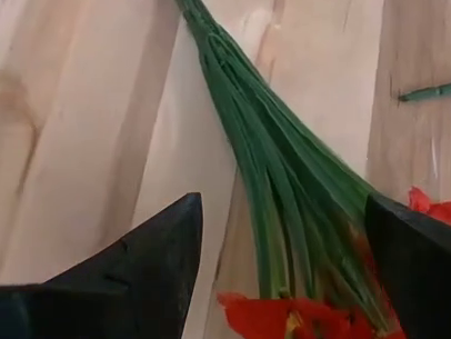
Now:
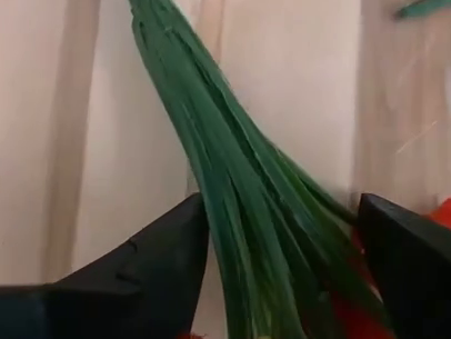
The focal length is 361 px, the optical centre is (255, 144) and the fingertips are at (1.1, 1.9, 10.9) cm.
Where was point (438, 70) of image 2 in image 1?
[426, 141]
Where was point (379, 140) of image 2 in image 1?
[382, 186]
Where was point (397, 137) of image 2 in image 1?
[395, 185]
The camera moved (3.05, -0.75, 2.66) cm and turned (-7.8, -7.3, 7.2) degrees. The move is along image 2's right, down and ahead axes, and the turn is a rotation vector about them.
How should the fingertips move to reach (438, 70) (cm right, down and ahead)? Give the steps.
In image 1: (426, 141)
Lens distortion: small
Without the rotation = (426, 141) rotated by (7.8, 7.3, -7.2) degrees = (484, 63)
Shift in x = 484 − 438 = 46 px
Pixels from centre = 484 − 255 = 229 px
Depth = (focal length × move right − pixels from centre × move ahead) / shift = (361 × 3.05 − 229 × 2.66) / 46 = (1101.05 − 609.14) / 46 = 491.91 / 46 = 10.7 cm
Right of the camera = (x − centre x) × depth / focal length = (438 − 255) × 10.7 / 361 = 5.4 cm
Down from the camera = (y − centre y) × depth / focal length = (70 − 144) × 10.7 / 361 = -2.2 cm
Offset = (right, down, depth) − fingertips = (5.4, -2.2, 10.7) − (1.1, 1.9, 10.9) = (4.3, -4.1, -0.2) cm
Between the fingers? no
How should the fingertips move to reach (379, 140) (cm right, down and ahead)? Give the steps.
In image 1: (382, 186)
Lens distortion: small
Without the rotation = (382, 186) rotated by (7.8, 7.3, -7.2) degrees = (437, 118)
Shift in x = 437 − 379 = 58 px
Pixels from centre = 437 − 255 = 182 px
Depth = (focal length × move right − pixels from centre × move ahead) / shift = (361 × 3.05 − 182 × 2.66) / 58 = (1101.05 − 484.12) / 58 = 616.93 / 58 = 10.6 cm
Right of the camera = (x − centre x) × depth / focal length = (379 − 255) × 10.6 / 361 = 3.6 cm
Down from the camera = (y − centre y) × depth / focal length = (140 − 144) × 10.6 / 361 = -0.1 cm
Offset = (right, down, depth) − fingertips = (3.6, -0.1, 10.6) − (1.1, 1.9, 10.9) = (2.5, -2.0, -0.3) cm
Between the fingers? no
